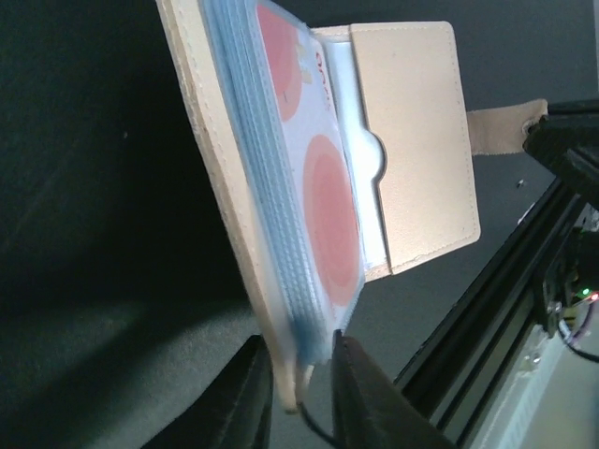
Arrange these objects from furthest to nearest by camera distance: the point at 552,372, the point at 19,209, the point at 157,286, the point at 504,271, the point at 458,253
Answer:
the point at 552,372, the point at 504,271, the point at 458,253, the point at 157,286, the point at 19,209

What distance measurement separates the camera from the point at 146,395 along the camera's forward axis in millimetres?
105

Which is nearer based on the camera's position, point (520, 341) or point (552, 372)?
point (520, 341)

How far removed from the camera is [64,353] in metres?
0.091

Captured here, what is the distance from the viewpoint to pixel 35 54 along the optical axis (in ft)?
0.281

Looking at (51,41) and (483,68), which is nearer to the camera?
(51,41)

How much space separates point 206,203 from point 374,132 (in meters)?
0.074

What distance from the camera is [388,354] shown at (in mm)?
183

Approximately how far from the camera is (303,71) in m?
0.105

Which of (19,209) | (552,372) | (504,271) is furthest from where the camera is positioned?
(552,372)

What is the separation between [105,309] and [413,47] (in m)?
0.152

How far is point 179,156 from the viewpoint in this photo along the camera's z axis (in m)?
0.109

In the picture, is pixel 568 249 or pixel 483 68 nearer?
pixel 483 68

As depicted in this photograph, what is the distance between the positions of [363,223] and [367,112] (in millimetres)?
44

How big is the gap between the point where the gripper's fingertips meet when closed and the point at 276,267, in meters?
0.027

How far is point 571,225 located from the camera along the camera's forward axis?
14.85 inches

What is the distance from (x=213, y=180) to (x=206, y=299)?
0.053 metres

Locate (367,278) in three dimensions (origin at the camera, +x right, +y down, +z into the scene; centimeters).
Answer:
(2.8, 2.1, 15.2)

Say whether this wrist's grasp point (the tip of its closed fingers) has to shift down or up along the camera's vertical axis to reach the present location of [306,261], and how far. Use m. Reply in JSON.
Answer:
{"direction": "up", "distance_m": 0.025}

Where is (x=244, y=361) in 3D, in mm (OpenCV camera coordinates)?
(-12, 28, 76)

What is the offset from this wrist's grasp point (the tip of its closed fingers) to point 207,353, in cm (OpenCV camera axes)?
(-3.0, 0.7, 2.1)

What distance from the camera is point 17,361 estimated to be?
85 millimetres

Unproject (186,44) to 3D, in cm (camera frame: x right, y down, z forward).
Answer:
(-2.2, -3.5, 7.0)

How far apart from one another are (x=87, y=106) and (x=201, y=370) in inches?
3.27

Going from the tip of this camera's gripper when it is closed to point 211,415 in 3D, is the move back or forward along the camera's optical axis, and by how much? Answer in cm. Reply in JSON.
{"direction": "back", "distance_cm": 3.9}

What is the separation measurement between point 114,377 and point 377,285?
4.61 inches

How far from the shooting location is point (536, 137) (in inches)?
5.96
